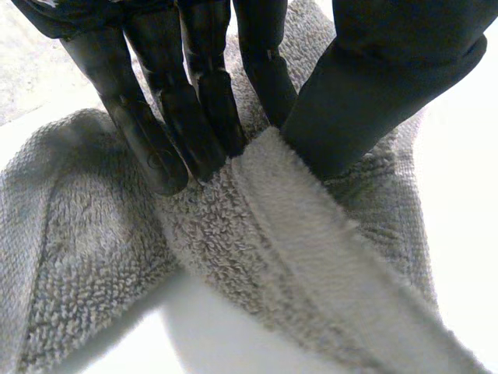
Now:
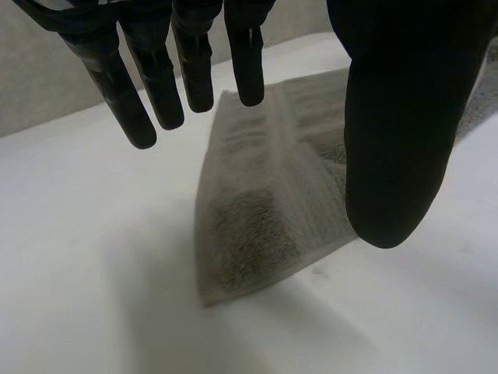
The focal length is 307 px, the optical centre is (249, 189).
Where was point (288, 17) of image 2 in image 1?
out of view
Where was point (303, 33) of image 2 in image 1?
out of view
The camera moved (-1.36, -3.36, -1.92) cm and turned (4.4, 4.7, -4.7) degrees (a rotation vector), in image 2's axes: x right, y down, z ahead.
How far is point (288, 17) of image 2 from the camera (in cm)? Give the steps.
Match in image 1: out of view, so can't triangulate
Depth by eye ≈ 88.8 cm
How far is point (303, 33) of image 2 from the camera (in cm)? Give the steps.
Match in image 1: out of view, so can't triangulate
Depth by eye ≈ 93.4 cm
